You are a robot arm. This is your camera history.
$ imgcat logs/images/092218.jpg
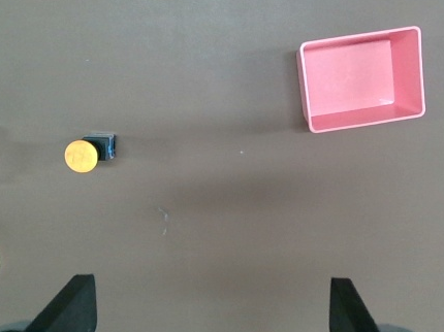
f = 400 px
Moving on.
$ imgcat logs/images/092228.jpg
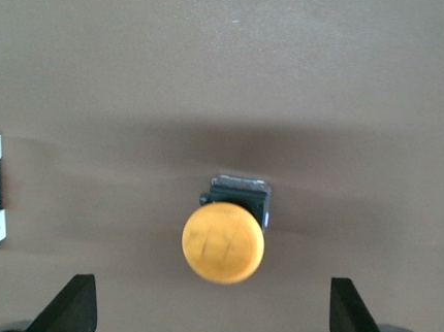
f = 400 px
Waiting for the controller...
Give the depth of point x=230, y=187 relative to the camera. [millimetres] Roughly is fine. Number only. 244
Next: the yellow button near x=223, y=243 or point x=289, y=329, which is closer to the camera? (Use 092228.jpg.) yellow button near x=223, y=243
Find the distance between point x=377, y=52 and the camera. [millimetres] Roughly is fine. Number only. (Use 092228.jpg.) 237
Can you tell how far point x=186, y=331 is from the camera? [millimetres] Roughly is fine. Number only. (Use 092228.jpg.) 291
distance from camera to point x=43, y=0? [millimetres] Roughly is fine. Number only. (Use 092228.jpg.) 253
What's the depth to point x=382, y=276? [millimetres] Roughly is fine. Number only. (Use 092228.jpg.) 267
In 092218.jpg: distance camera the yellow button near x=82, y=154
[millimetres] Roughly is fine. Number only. 479
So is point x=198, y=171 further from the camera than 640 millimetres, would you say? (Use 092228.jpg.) No
